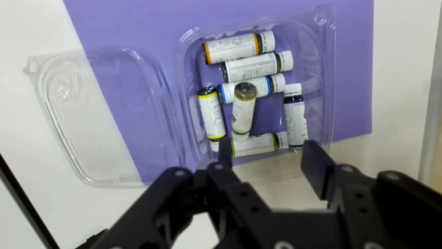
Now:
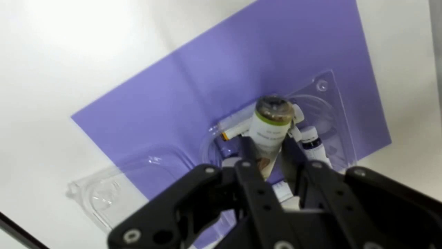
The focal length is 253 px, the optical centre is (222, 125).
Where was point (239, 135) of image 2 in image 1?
[223, 62]
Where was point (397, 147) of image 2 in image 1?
[377, 134]
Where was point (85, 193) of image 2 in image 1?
[44, 76]
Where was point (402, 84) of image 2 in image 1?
[398, 64]
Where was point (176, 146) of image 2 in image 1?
[155, 53]
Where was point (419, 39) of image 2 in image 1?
[425, 19]
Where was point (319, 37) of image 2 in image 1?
out of view
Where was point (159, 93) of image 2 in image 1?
out of view
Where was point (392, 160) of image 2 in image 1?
[369, 147]
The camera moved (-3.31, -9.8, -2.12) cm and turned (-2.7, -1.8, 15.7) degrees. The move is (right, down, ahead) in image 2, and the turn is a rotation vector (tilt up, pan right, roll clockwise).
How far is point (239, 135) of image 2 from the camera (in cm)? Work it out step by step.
In image 1: (223, 62)
Lens distortion: small
Without the rotation = (223, 62) rotated by (2.7, 1.8, -15.7) degrees = (212, 50)
Parallax in y = 50 - 135 = -85 px
Pixels from centre = 50 - 125 = -75 px
Depth = (focal length * move down - pixels from centre * move ahead) / parallax = (253 * (-9.8) - (-75) * (-2.12)) / (-85) = (-2479.4 - 159) / (-85) = -2638.4 / (-85) = 31.0 cm
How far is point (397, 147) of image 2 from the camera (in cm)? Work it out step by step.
In image 1: (377, 134)
Lens distortion: small
Without the rotation = (377, 134) rotated by (2.7, 1.8, -15.7) degrees = (384, 78)
Parallax in y = 78 - 147 = -69 px
Pixels from centre = 78 - 125 = -47 px
Depth = (focal length * move down - pixels from centre * move ahead) / parallax = (253 * (-9.8) - (-47) * (-2.12)) / (-69) = (-2479.4 - 99.64) / (-69) = -2579.04 / (-69) = 37.4 cm
